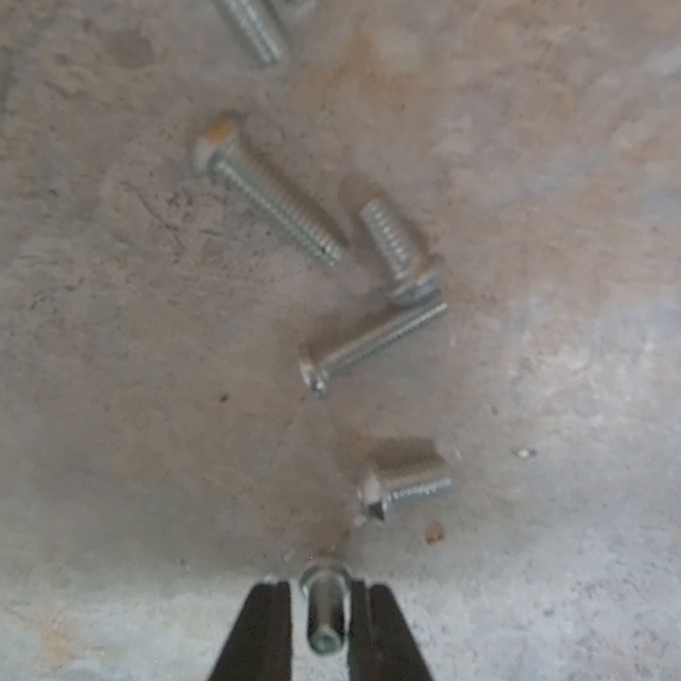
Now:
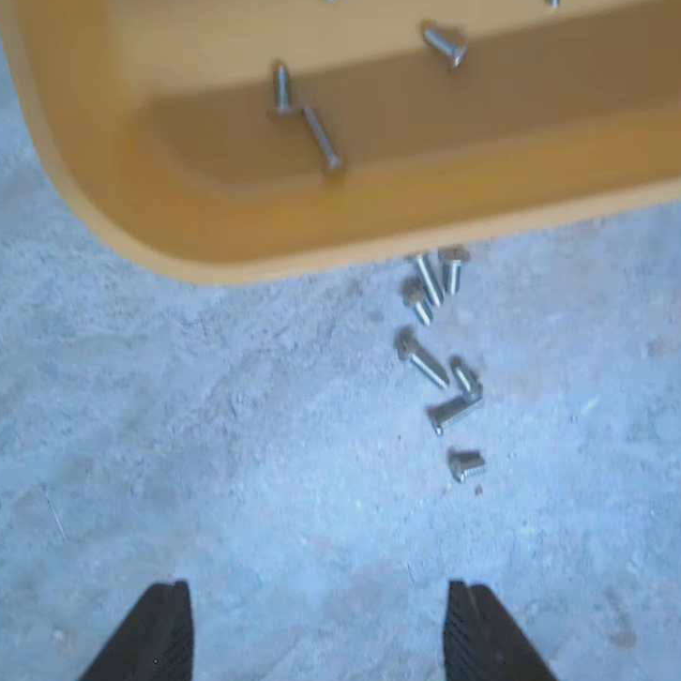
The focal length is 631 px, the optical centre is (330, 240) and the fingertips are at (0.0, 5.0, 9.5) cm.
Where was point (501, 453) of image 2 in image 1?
[497, 445]
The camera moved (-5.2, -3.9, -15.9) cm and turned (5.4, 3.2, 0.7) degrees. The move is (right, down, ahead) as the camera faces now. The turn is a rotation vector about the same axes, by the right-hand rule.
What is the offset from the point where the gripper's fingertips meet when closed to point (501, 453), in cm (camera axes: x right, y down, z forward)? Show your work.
In image 1: (497, 445)
Lens distortion: small, but non-square pixels can throw off triangulation
Estimated depth ≈ 24.7 cm
Right of the camera ≈ 6.7 cm
Down from the camera ≈ 7.8 cm
From the fingertips = (right, down, depth) − fingertips = (6.7, 7.8, 24.7) − (0.0, 5.0, 9.5) = (6.7, 2.8, 15.2) cm
Between the fingers? no
